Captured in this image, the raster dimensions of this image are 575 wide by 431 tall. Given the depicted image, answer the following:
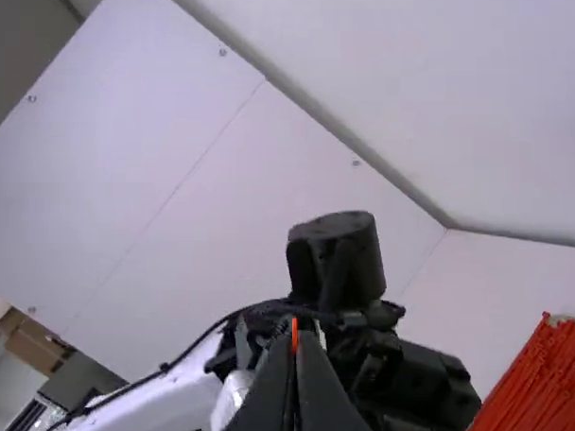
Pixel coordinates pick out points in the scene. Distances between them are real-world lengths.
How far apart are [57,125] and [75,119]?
4.1 cm

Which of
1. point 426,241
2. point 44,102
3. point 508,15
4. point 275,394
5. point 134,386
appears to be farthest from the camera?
point 426,241

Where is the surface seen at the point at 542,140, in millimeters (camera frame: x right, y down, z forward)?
(336, -99, 479)

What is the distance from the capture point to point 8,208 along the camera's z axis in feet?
2.698

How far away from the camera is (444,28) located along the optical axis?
44.1 cm

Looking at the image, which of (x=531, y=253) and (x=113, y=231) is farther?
(x=113, y=231)

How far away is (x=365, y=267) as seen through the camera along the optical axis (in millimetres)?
257

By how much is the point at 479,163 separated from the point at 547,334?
0.287m

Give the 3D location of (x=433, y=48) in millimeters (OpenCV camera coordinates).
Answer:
(192, -219, 481)

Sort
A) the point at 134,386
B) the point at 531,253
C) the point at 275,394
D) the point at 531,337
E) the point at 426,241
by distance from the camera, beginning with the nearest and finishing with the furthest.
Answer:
the point at 275,394 < the point at 134,386 < the point at 531,337 < the point at 531,253 < the point at 426,241

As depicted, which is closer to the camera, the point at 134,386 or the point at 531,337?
the point at 134,386

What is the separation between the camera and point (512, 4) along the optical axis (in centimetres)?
35.7

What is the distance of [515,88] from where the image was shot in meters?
0.438

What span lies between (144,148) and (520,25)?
74.7 centimetres

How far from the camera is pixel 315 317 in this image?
240mm

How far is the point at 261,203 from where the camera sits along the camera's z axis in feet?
2.929

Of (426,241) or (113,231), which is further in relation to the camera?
(426,241)

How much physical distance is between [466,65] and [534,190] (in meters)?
0.257

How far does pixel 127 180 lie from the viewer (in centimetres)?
85.2

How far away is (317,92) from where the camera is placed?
857mm

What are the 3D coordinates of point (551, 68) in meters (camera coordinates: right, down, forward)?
(0.277, -0.154, 0.381)

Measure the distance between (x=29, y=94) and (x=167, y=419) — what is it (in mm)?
822

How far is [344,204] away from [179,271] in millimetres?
429
